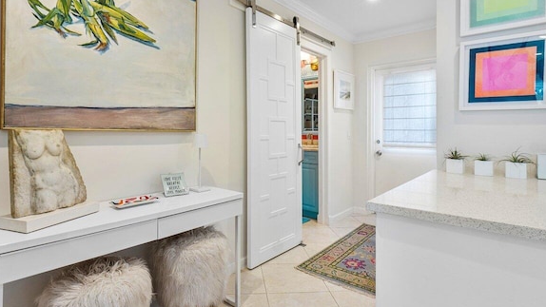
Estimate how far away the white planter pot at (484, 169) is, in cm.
164.6
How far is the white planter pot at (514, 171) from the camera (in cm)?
154.6
